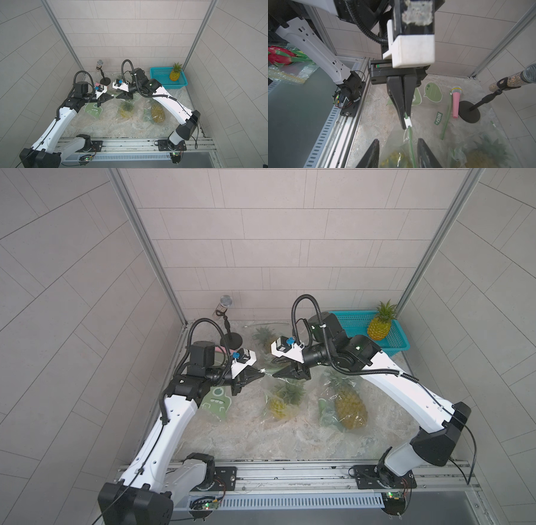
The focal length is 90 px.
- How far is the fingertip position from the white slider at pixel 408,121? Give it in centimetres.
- About 4.2 centimeters straight-line.
